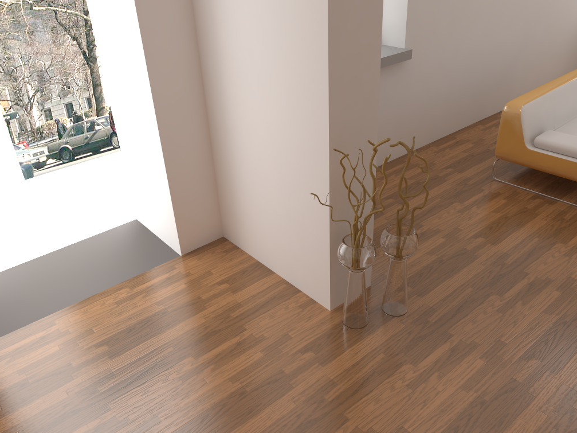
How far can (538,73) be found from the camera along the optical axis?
19.6 feet

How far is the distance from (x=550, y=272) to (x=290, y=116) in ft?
6.32

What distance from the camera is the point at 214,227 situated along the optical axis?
363cm

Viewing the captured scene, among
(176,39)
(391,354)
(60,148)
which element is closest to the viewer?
(391,354)

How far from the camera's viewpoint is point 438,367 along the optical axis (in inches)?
101

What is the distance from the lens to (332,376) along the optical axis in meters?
2.54

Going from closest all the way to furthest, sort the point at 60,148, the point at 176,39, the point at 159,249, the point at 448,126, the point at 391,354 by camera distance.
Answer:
the point at 391,354, the point at 176,39, the point at 159,249, the point at 60,148, the point at 448,126

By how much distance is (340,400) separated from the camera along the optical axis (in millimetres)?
2414

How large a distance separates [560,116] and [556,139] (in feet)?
1.70

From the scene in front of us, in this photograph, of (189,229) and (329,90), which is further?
(189,229)

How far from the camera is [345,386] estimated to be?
248cm

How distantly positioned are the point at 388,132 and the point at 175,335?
2687 millimetres

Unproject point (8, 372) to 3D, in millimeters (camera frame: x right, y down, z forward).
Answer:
(-1469, 818, 2664)

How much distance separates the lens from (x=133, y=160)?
3589mm

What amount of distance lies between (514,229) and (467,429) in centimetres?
181

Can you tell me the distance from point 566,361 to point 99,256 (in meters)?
3.20

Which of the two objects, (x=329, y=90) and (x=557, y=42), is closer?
(x=329, y=90)

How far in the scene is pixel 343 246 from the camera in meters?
2.59

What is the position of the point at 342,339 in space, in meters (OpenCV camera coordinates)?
(0.29, 0.67, 2.76)

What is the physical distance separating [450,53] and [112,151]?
135 inches

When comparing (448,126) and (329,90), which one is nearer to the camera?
(329,90)

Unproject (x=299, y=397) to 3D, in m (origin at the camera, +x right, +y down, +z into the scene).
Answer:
(0.05, 0.87, 2.44)

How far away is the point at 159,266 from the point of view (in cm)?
343
